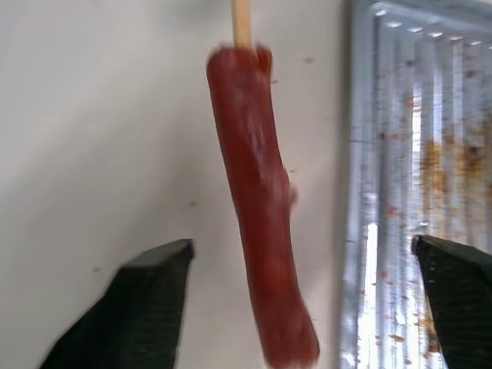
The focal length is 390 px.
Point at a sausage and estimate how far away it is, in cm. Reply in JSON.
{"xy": [236, 120], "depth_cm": 9.7}
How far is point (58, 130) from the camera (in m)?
0.167
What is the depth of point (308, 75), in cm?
19.6
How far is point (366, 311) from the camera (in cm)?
17.9
